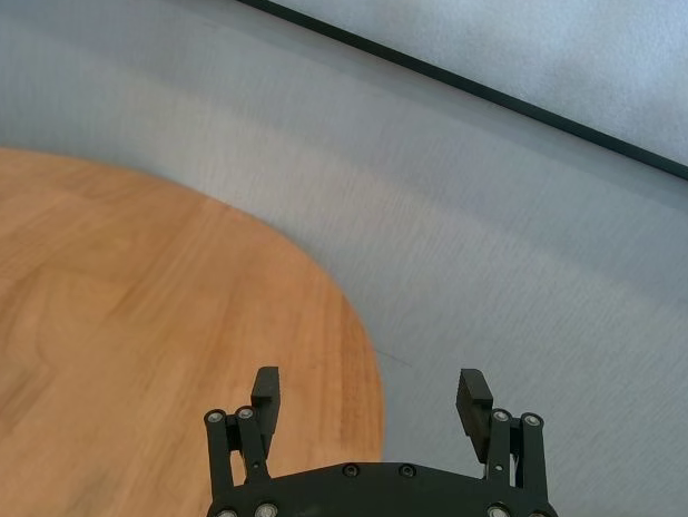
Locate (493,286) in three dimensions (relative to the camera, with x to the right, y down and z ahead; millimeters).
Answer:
(186, 35, 546)

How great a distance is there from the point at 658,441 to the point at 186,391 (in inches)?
23.69

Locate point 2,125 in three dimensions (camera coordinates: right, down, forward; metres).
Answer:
(-0.503, -0.196, 0.639)

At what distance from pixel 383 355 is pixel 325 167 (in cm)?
27.5

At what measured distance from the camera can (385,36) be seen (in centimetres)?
45.1

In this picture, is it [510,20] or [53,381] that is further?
[510,20]

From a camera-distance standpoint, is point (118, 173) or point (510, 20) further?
point (118, 173)

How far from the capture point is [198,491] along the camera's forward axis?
0.825 feet

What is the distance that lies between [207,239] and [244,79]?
19.7 centimetres

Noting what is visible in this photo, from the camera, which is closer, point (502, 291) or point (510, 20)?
point (510, 20)

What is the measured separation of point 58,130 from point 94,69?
0.115 m

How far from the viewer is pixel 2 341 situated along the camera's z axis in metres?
0.293

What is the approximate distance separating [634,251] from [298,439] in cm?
42.1

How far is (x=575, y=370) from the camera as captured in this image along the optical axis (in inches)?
22.08

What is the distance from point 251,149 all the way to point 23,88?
0.348 meters

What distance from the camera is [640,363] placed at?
53.5cm

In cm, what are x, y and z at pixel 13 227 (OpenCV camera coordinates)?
(-30.5, -2.8, 40.0)

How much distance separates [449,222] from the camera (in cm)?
52.9

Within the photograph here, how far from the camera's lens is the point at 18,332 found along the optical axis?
0.304m

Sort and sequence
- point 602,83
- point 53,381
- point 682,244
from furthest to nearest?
point 682,244, point 602,83, point 53,381

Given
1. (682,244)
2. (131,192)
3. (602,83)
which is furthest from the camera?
(131,192)

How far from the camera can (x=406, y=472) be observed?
0.110 metres

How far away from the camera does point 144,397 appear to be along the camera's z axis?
294 mm
